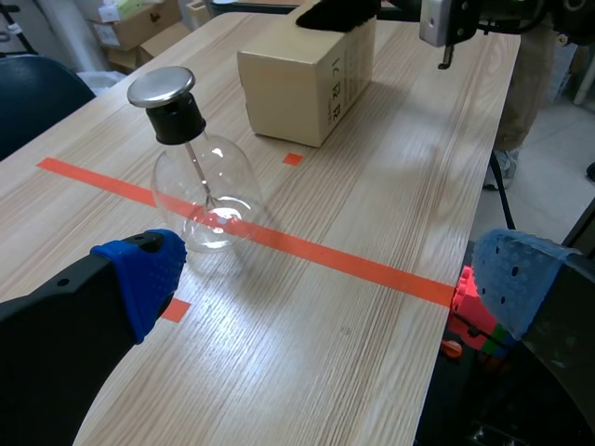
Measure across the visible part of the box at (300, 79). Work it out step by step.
Real span: about 12.4 cm
Opposite edges: (287, 139), (312, 29)
Apparent span = sqrt((312 - 287)^2 + (139 - 29)^2) = 113 px
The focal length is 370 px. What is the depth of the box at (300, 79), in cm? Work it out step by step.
Distance = focal length * real span / apparent span = 370 * 12.4 / 113 = 40.6 cm
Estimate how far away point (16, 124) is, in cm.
54.5
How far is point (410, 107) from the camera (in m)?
0.474
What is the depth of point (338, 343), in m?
0.278
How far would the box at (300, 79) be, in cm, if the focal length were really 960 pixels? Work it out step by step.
Distance = focal length * real span / apparent span = 960 * 12.4 / 113 = 105.3 cm
